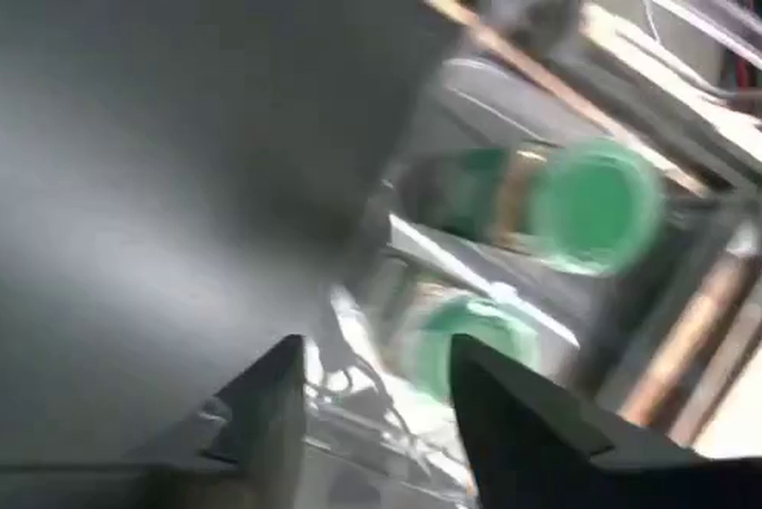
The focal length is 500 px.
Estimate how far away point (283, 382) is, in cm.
8.0
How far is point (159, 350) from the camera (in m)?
0.271
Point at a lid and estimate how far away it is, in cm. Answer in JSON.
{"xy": [595, 200], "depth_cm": 16.4}
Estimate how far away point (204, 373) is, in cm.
27.5
